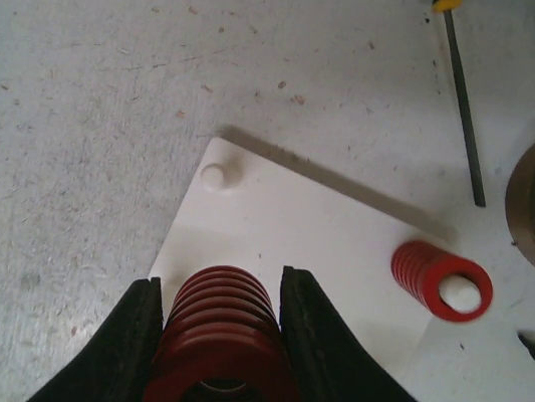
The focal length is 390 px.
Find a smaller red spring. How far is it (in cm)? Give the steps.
Position in the image: (422, 265)
Edges: (391, 262), (489, 303)
Span in pixels = sqrt((489 - 391)^2 + (303 - 262)^2) = 106 px
Actual span ≈ 5.4 cm
Distance from the camera = focal length * actual span / span in pixels = 390 * 5.4 / 106 = 19.9 cm
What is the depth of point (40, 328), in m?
0.271
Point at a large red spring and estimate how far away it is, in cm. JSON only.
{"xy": [221, 351], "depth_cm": 7.6}
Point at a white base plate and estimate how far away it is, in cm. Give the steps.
Position in the image: (277, 218)
Edges: (175, 219), (422, 333)
Span in pixels = sqrt((422 - 175)^2 + (333 - 219)^2) = 272 px
Actual span ≈ 16.0 cm
Distance from the camera = focal length * actual span / span in pixels = 390 * 16.0 / 272 = 22.9 cm
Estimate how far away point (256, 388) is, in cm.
7.7
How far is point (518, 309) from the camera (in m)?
0.227
